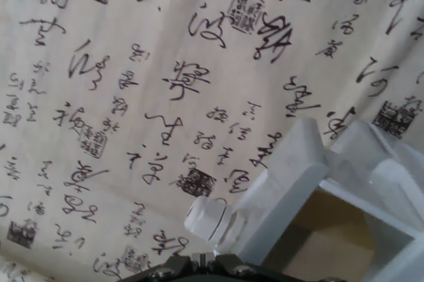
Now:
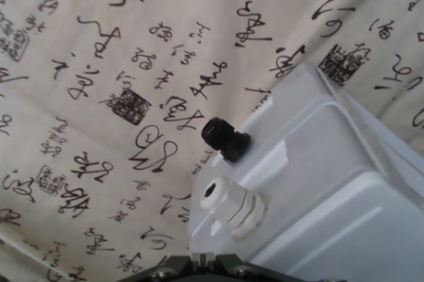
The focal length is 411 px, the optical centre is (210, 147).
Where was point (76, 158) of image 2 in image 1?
[155, 236]
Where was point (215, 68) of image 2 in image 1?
[270, 139]
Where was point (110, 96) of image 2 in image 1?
[178, 177]
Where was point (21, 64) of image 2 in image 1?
[101, 160]
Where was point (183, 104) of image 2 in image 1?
[245, 175]
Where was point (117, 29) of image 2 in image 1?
[179, 119]
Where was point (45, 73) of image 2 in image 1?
[122, 165]
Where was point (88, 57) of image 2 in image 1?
[156, 146]
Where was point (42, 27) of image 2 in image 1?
[116, 127]
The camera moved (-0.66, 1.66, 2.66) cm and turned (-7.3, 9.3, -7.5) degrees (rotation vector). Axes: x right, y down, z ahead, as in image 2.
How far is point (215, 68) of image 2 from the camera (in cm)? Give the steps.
Same point in image 1: (270, 139)
Lens distortion: small
Without the rotation = (270, 139) rotated by (7.3, -9.3, 7.5) degrees = (207, 90)
Disparity in y = 90 - 68 = 22 px
Pixels from centre = 90 - 147 = -57 px
Depth = (focal length * move down - pixels from centre * move ahead) / disparity = (411 * 1.66 - (-57) * 2.66) / 22 = (682.26 - (-151.62)) / 22 = 833.88 / 22 = 37.9 cm
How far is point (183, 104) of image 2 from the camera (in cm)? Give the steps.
Same point in image 1: (245, 175)
Lens distortion: small
Without the rotation = (245, 175) rotated by (7.3, -9.3, 7.5) degrees = (178, 123)
Disparity in y = 123 - 104 = 19 px
Pixels from centre = 123 - 147 = -24 px
Depth = (focal length * move down - pixels from centre * move ahead) / disparity = (411 * 1.66 - (-24) * 2.66) / 19 = (682.26 - (-63.84)) / 19 = 746.1 / 19 = 39.3 cm
